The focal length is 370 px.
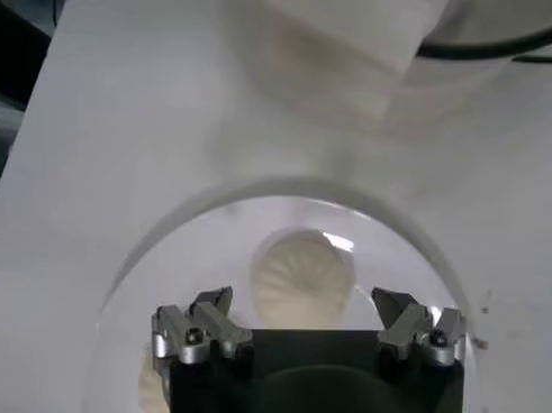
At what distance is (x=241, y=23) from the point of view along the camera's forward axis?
359mm

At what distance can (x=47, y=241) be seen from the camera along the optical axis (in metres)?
0.318

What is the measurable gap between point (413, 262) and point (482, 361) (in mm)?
109

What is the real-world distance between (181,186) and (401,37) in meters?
0.226

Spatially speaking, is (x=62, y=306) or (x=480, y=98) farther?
(x=480, y=98)

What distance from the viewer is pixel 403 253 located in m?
0.312

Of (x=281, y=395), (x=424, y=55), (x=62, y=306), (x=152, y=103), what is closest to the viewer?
(x=281, y=395)

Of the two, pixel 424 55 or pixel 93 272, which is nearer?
pixel 424 55

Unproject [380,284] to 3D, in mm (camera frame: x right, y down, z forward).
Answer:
(90, 67, 316)

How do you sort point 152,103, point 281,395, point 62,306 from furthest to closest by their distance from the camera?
point 152,103 → point 62,306 → point 281,395

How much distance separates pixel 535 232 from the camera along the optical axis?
336 mm

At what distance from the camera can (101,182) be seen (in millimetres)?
329

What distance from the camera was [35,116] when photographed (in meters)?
0.337

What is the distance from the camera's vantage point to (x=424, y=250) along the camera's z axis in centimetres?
33.0

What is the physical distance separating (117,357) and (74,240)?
0.104 m

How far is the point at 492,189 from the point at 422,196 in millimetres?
69

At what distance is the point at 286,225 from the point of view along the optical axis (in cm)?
31.5

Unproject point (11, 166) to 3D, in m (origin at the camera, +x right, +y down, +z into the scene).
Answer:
(-0.229, -0.035, 0.328)

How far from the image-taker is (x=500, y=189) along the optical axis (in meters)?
0.341

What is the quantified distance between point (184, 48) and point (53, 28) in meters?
0.811

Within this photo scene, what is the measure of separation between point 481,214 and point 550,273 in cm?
8.1

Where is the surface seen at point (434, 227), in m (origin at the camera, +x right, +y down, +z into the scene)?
(0.144, 0.019, 0.333)

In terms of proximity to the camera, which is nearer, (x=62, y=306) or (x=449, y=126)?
(x=62, y=306)
